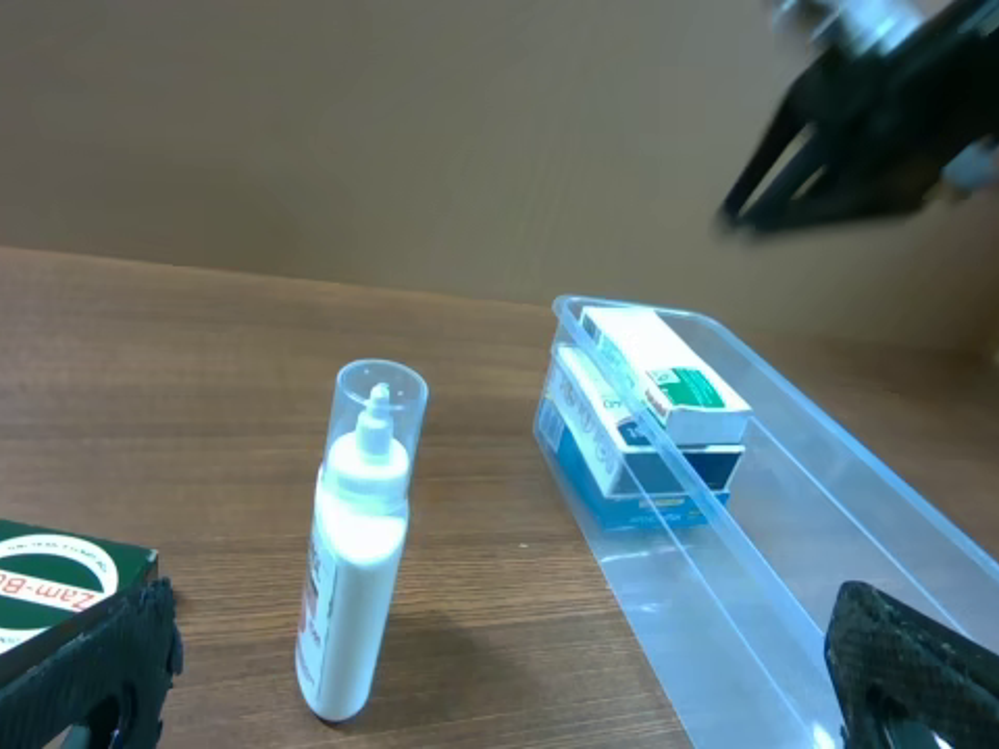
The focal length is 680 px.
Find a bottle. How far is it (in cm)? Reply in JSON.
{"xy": [361, 519], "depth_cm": 21.5}
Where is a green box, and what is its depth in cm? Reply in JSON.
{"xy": [32, 573], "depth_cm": 25.3}
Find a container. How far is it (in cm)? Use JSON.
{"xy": [725, 583], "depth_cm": 27.2}
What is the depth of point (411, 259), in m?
0.621
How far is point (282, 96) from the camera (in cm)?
51.6
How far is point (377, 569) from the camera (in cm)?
21.8
